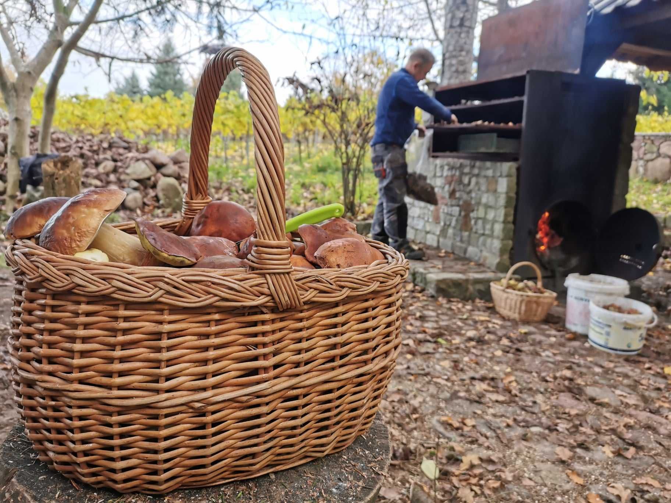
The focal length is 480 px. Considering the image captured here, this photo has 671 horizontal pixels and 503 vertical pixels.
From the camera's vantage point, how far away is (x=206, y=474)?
98 cm

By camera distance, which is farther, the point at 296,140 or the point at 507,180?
the point at 296,140

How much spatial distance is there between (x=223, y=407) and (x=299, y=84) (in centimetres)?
709

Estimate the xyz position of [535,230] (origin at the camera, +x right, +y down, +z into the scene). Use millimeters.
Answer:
(2086, -217, 5004)

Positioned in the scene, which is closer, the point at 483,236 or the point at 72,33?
the point at 483,236

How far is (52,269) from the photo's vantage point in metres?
0.86

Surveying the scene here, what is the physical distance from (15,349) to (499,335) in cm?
357

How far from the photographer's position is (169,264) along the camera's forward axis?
104 centimetres

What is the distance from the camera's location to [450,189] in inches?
236

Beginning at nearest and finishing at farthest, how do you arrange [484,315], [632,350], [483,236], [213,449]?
[213,449], [632,350], [484,315], [483,236]

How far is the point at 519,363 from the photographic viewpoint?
11.1 ft

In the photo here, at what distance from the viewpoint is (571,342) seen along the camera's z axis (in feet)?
12.6

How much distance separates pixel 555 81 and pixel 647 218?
1.66 m

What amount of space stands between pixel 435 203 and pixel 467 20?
133 inches

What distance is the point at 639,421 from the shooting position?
2684 mm

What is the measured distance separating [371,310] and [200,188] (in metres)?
0.72

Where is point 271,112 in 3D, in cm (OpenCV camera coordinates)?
(-13, -28, 97)

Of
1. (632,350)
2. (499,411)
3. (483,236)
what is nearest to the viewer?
(499,411)

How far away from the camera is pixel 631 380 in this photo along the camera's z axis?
10.5 ft

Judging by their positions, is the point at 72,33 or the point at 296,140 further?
the point at 296,140

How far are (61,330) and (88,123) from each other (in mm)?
13216

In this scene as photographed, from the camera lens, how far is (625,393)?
3.01 metres

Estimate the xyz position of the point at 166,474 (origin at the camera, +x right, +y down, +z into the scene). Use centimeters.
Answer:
(-33, 43, 93)
